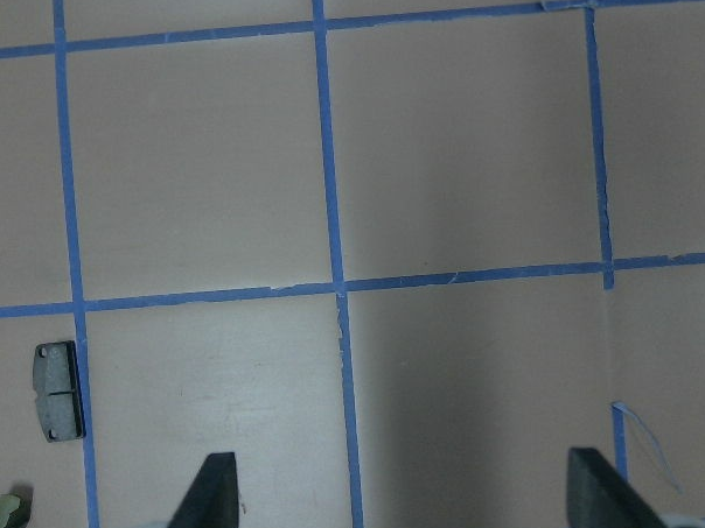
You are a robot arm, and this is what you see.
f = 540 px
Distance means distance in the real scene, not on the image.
Distance of the spot at column 161, row 118 relative to the spot at column 63, row 89? Round it.
Answer:
9 cm
Please compute the straight-line distance between the spot at column 398, row 354 and the spot at column 294, row 481. Round it.
Answer:
15 cm
Depth of the spot at column 473, row 469 from the viewer? Round it.
Answer:
48 cm
distance from camera to the spot at column 158, row 488? Round it.
Answer:
49 cm
